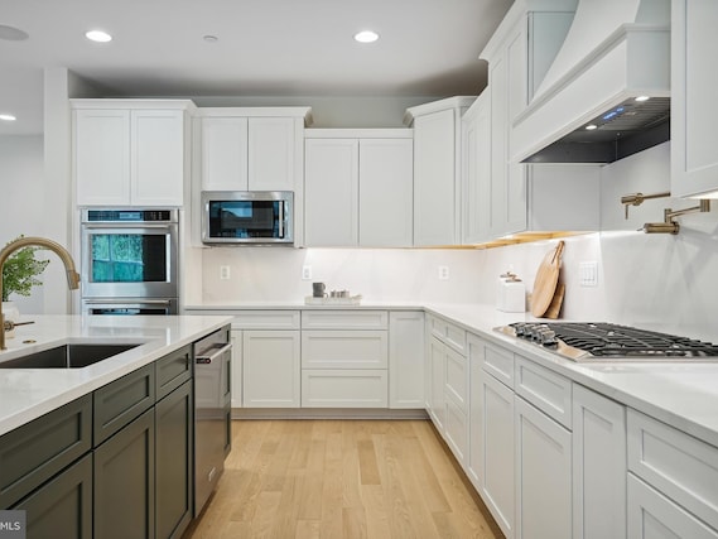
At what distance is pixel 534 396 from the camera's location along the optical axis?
1.73 m

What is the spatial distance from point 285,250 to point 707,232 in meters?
3.19

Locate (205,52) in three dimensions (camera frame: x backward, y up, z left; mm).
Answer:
(-3417, 1485, 1055)

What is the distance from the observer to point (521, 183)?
254 cm

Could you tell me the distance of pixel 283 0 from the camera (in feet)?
9.05

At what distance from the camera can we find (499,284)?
340 cm

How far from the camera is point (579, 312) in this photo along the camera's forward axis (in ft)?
8.66

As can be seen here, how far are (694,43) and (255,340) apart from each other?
320 centimetres

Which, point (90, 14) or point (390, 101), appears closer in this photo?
point (90, 14)

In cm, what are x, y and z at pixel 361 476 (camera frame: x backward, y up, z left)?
(-282, -116, -1)

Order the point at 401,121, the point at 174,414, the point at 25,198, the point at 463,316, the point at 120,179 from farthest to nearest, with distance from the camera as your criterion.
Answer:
the point at 25,198 → the point at 401,121 → the point at 120,179 → the point at 463,316 → the point at 174,414

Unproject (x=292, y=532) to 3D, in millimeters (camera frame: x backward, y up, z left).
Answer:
(-2218, -1159, 296)

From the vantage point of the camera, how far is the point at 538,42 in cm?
231

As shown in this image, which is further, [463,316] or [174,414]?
[463,316]

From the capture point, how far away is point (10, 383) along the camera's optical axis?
1149mm

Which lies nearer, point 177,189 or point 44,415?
point 44,415

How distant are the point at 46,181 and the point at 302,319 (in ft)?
7.08

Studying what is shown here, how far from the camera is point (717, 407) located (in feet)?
3.27

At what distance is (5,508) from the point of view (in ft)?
2.98

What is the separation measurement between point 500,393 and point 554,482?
0.54 metres

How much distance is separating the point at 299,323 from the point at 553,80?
2.46 m

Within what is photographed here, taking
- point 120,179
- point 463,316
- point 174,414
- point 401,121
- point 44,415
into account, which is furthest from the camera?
point 401,121

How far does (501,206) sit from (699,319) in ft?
4.28
